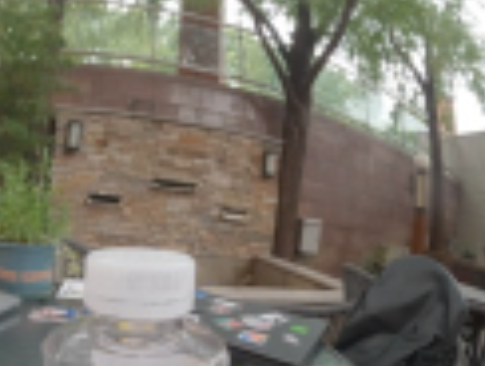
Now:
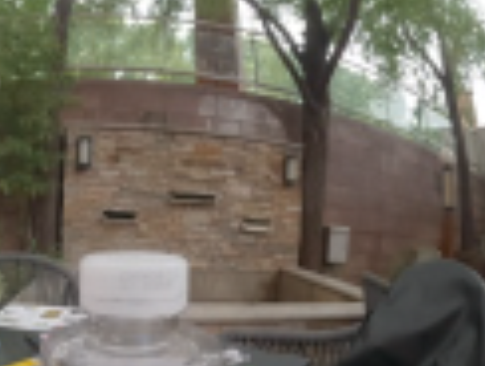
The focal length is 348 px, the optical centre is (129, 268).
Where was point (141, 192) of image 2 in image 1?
[126, 177]
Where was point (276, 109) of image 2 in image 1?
[258, 104]
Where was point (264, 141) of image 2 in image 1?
[245, 134]
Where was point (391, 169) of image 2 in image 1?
[365, 167]
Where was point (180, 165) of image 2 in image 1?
[165, 153]
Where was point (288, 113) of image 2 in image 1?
[269, 109]
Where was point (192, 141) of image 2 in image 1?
[178, 130]
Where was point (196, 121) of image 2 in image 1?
[181, 111]
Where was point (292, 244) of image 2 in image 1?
[267, 234]
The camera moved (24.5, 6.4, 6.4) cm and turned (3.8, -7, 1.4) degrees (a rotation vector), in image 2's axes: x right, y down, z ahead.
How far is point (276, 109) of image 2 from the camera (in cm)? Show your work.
Match in image 1: (258, 104)
Lens distortion: too large to triangulate
Estimated depth ≈ 320.0 cm
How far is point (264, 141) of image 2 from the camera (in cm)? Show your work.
Match in image 1: (245, 134)
Lens distortion: too large to triangulate
Estimated depth ≈ 324.8 cm
